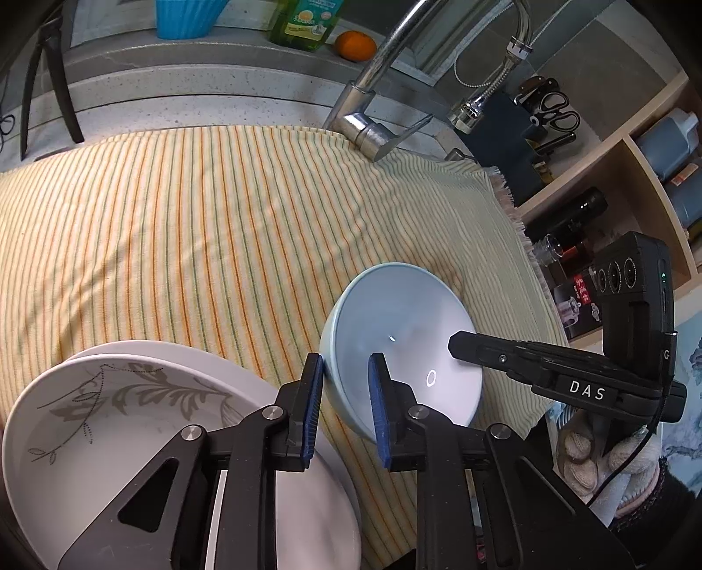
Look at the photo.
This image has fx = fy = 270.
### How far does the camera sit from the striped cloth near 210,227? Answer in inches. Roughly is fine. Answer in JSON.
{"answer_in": 7}

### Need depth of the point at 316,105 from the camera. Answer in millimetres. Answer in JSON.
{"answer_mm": 374}

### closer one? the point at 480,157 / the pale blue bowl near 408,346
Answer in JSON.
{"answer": "pale blue bowl near 408,346"}

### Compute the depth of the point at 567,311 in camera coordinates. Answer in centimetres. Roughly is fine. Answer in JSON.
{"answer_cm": 39}

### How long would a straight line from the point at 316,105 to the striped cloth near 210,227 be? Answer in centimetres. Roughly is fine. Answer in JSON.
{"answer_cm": 34}

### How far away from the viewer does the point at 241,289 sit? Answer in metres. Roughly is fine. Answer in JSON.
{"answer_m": 0.16}

